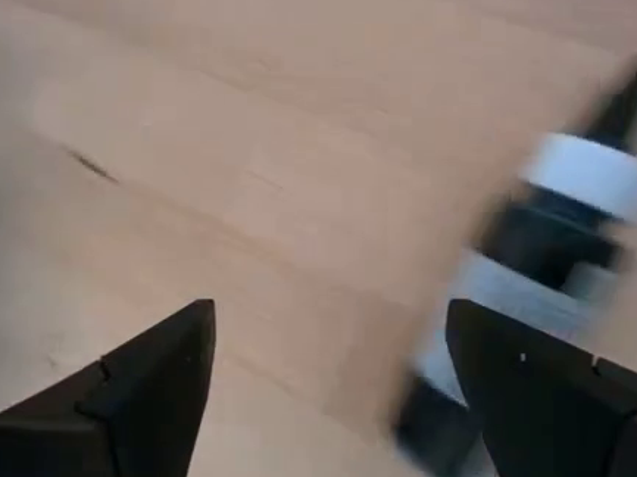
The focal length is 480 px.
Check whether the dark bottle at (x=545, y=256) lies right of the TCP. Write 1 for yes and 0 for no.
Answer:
1
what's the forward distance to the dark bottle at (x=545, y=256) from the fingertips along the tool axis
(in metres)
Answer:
About 0.010 m.
